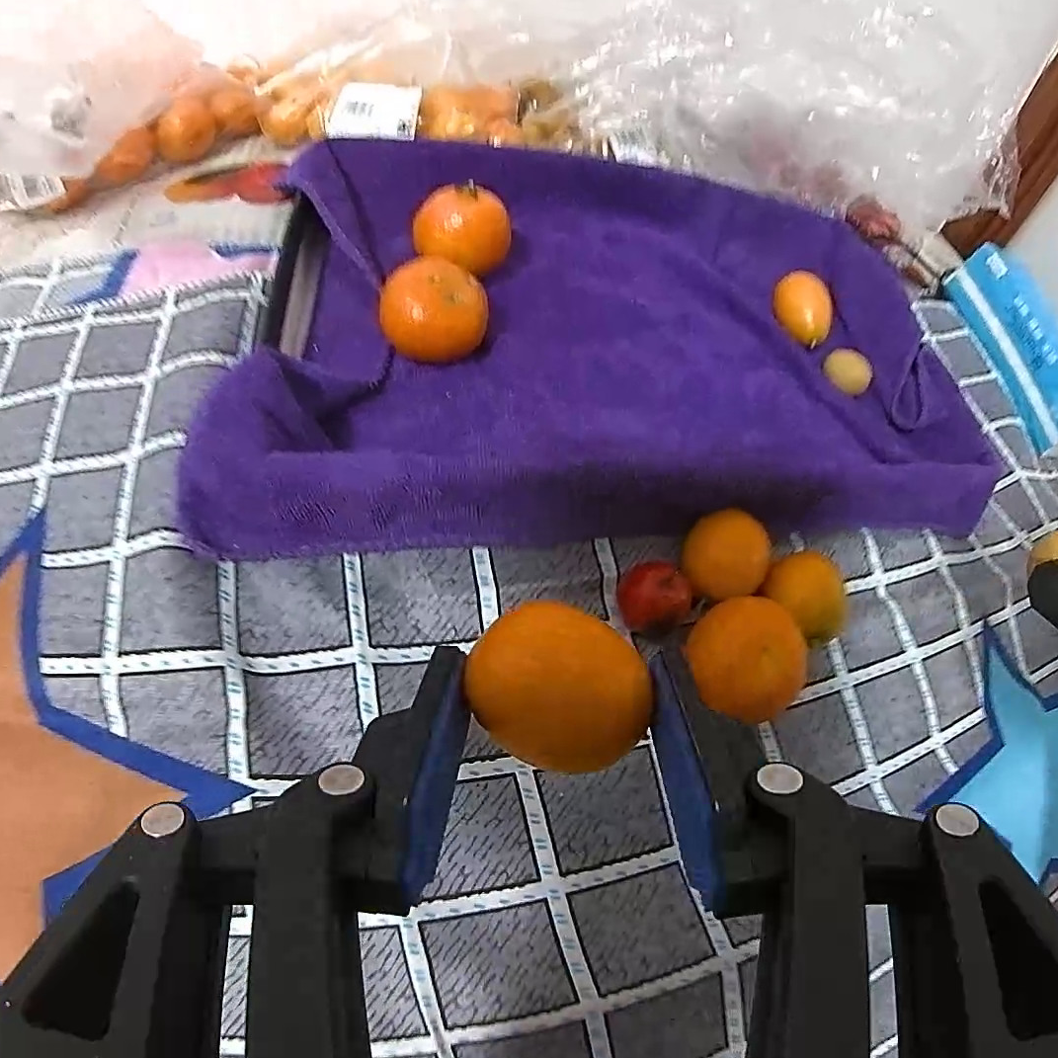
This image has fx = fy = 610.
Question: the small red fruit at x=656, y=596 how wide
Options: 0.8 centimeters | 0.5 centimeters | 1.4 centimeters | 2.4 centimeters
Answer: 2.4 centimeters

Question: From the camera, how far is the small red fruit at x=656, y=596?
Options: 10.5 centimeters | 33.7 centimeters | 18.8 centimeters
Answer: 18.8 centimeters

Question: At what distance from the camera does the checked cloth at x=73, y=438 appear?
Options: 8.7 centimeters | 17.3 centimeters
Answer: 17.3 centimeters

